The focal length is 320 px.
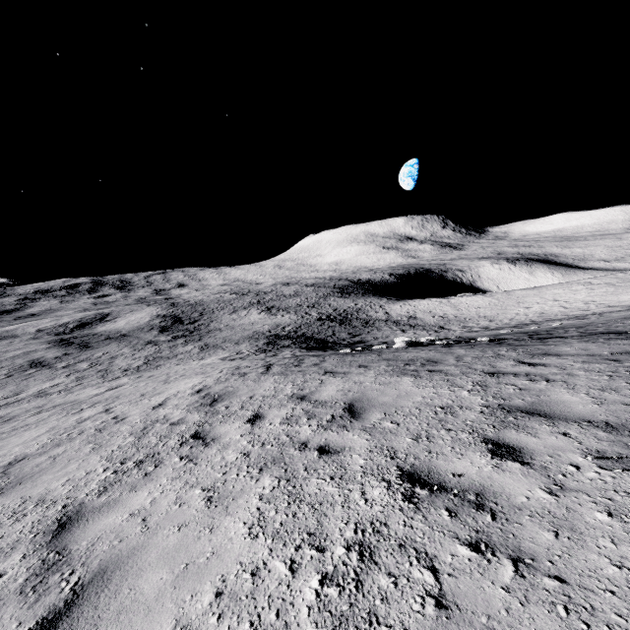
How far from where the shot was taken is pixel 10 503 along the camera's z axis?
448cm

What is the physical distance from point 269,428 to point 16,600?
10.6 ft

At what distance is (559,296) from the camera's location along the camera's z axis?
3822 cm

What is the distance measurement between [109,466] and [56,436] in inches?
160

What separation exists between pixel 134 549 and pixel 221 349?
30761mm

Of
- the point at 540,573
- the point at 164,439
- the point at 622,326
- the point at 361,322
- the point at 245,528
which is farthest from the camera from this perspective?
the point at 361,322

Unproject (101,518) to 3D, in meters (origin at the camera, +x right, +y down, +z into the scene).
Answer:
(-2.43, 2.32, 3.59)

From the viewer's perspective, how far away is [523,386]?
5.16 metres

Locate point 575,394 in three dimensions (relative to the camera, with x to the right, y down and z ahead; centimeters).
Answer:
(372, 113, 450)

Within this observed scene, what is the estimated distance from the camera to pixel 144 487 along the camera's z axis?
4.12m

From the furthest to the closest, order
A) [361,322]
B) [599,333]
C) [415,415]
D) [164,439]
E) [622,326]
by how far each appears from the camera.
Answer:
[361,322]
[622,326]
[599,333]
[164,439]
[415,415]

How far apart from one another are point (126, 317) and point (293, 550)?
78.5 meters

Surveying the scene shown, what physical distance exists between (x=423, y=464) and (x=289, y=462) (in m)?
1.62

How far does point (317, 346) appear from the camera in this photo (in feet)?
96.1

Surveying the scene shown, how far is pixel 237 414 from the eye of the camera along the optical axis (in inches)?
255

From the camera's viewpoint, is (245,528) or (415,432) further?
(415,432)

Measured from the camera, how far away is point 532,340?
10922 mm

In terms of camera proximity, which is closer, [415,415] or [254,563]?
[254,563]

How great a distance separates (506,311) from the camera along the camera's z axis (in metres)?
38.8

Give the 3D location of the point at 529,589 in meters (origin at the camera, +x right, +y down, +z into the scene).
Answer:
(1.25, 1.60, 1.83)

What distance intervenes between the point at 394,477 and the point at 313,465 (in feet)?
3.35

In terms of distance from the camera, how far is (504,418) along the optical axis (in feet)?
13.4

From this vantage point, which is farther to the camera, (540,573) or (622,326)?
(622,326)
